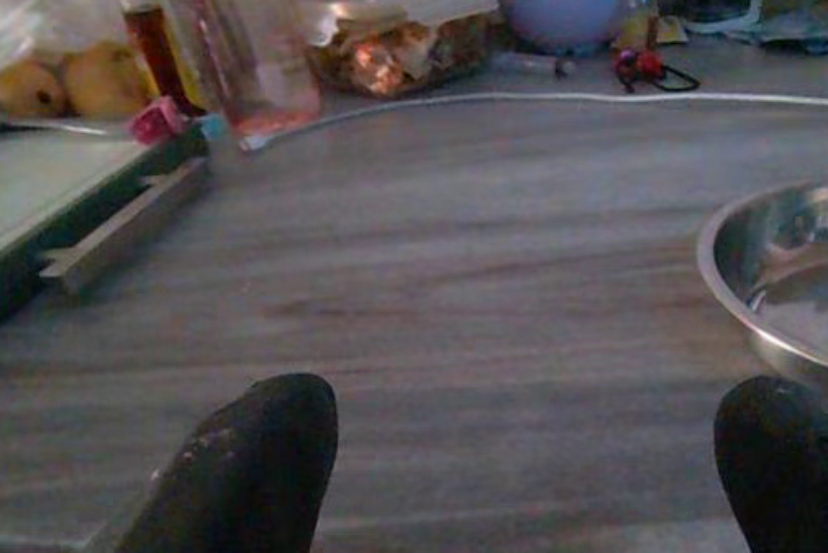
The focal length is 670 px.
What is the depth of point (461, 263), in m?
0.290
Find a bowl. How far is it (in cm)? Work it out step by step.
Position in the image: (558, 13)
Endpoints: (505, 16), (623, 16)
Size in the image = 623 - 505 = 118 px
Real size ≈ 10.2 cm
Distance from the camera = focal length × real size / size in the image = 670 × 10.2 / 118 = 57.9 cm
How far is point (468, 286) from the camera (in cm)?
27.4
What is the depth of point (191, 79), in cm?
48.2
